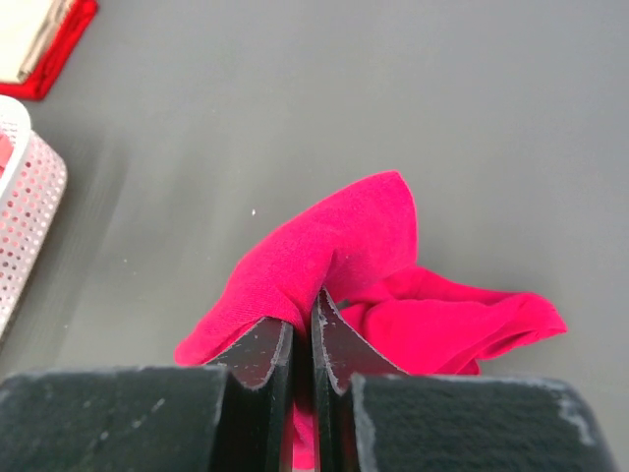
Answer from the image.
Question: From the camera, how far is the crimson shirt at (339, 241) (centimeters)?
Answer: 14.4 cm

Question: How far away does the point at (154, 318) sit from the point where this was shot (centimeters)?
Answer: 40.3 cm

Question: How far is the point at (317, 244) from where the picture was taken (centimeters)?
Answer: 13.8 cm

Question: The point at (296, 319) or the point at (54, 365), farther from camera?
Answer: the point at (54, 365)

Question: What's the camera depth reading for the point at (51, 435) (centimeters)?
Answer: 3.0 cm

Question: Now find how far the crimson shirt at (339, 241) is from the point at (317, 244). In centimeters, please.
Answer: 1.1 cm

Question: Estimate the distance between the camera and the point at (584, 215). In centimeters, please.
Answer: 36.4 cm

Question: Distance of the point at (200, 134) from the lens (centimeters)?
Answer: 47.7 cm

